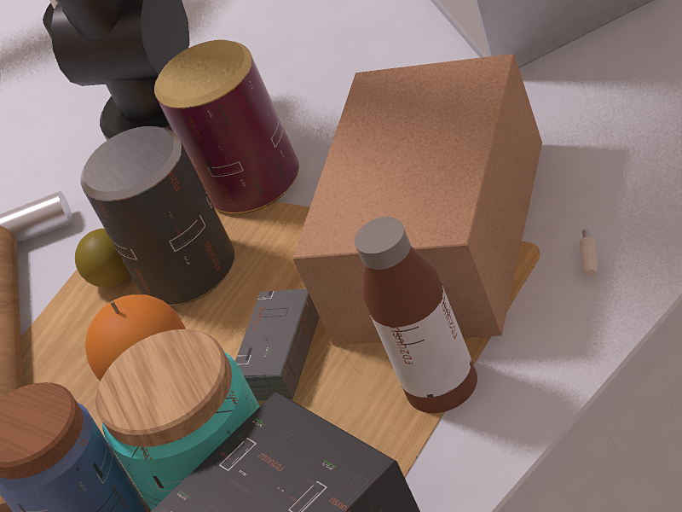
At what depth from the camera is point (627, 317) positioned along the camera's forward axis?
1036mm

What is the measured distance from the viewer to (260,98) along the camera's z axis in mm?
1188

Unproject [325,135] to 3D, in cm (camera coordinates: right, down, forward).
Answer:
(-1.2, -9.2, 127.3)

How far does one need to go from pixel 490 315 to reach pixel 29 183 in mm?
473

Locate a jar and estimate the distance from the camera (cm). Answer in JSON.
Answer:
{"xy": [170, 407], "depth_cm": 96.6}

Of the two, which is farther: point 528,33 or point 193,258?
point 528,33

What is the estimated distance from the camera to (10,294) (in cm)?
121.9

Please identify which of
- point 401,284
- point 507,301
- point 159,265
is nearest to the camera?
point 401,284

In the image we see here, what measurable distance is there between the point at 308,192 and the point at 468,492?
1.077 feet

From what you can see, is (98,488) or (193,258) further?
(193,258)

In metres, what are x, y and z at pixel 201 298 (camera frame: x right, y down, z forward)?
(-0.098, 0.030, 1.179)

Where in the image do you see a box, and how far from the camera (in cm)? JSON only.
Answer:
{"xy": [277, 342], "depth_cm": 108.4}

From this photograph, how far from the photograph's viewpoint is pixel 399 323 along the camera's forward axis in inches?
38.44

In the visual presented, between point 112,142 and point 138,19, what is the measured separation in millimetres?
123

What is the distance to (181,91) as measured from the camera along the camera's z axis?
3.849 ft

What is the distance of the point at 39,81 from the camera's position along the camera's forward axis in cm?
146.4

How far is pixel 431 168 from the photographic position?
106.8 cm

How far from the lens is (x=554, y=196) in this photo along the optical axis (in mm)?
1138

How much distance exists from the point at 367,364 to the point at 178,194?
0.175 metres
